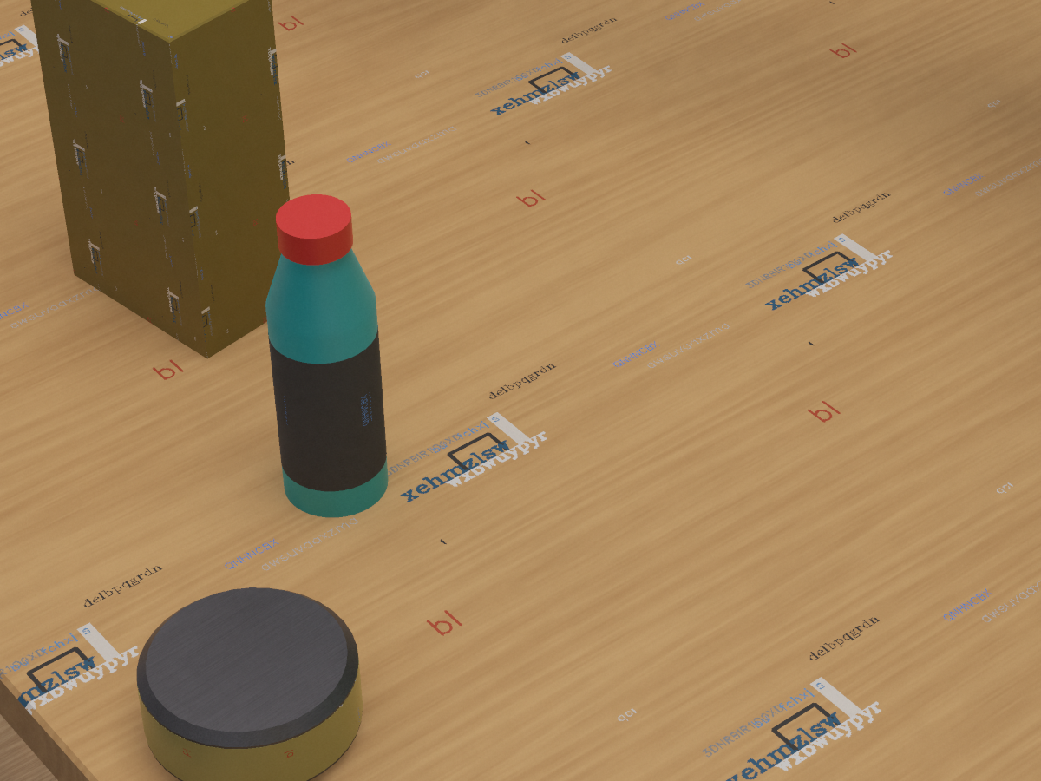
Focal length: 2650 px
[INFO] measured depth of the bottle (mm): 1070
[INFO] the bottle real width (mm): 44
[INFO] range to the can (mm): 1000
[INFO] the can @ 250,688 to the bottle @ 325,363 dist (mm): 144
